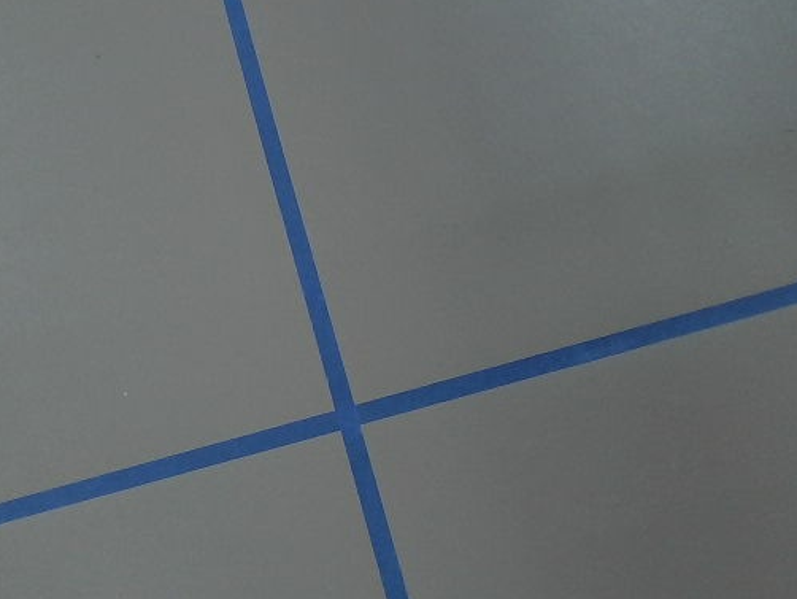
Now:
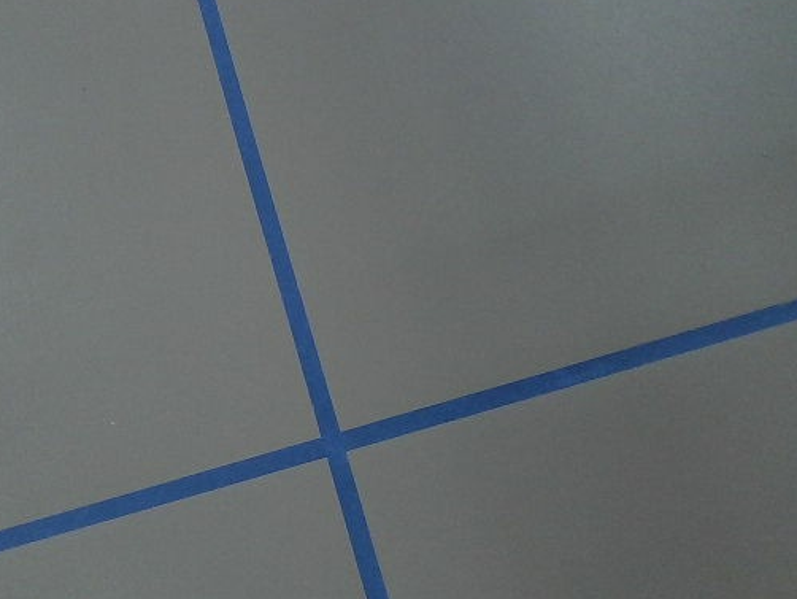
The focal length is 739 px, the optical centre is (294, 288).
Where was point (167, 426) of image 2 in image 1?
[180, 397]
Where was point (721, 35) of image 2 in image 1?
[749, 7]
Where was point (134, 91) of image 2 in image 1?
[148, 59]
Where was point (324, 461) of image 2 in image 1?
[338, 434]
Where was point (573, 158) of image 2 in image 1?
[596, 130]
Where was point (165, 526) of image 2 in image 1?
[177, 497]
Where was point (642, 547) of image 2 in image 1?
[660, 524]
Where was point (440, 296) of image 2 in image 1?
[458, 269]
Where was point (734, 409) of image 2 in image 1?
[756, 386]
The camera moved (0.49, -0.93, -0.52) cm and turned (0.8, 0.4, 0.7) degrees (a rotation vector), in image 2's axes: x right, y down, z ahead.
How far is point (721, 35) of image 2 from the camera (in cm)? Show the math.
Same point in image 1: (749, 7)
Lens distortion: small
Without the rotation = (749, 7) rotated by (-0.8, -0.4, -0.7) degrees = (736, 14)
Disparity in y = 14 - 35 = -21 px
Pixels from centre = 14 - 288 = -274 px
Depth = (focal length * move down - pixels from centre * move ahead) / disparity = (739 * (-0.93) - (-274) * (-0.52)) / (-21) = (-687.27 - 142.48) / (-21) = -829.75 / (-21) = 39.5 cm
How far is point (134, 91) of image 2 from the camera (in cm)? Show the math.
Same point in image 1: (148, 59)
Lens distortion: small
Without the rotation = (148, 59) rotated by (-0.8, -0.4, -0.7) degrees = (141, 72)
Disparity in y = 72 - 91 = -19 px
Pixels from centre = 72 - 288 = -216 px
Depth = (focal length * move down - pixels from centre * move ahead) / disparity = (739 * (-0.93) - (-216) * (-0.52)) / (-19) = (-687.27 - 112.32) / (-19) = -799.59 / (-19) = 42.1 cm
